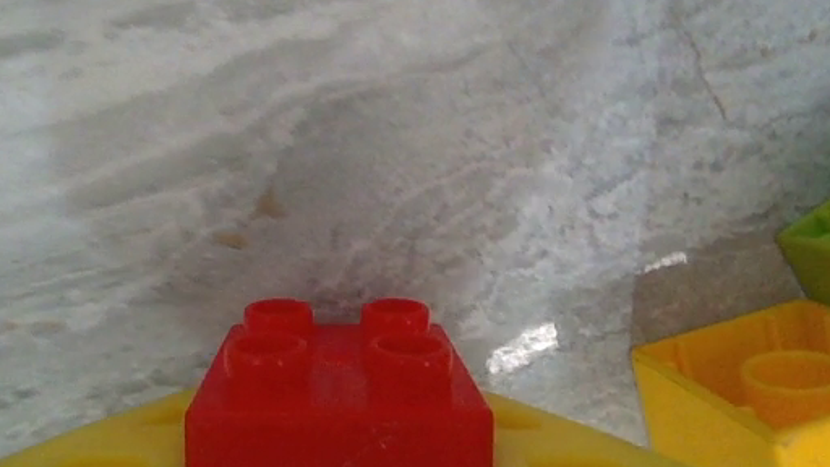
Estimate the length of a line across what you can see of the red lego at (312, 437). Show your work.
True span: about 3.1 cm
Endpoints: (185, 437), (492, 437)
Span in pixels = 492 - 185 = 307 px
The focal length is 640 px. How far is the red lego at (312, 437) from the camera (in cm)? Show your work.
Distance = focal length * true span / span in pixels = 640 * 3.1 / 307 = 6.5 cm
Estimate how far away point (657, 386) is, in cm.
9.9
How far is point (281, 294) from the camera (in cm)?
10.0
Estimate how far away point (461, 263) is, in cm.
10.2
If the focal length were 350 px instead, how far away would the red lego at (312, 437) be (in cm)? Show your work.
Distance = focal length * true span / span in pixels = 350 * 3.1 / 307 = 3.5 cm
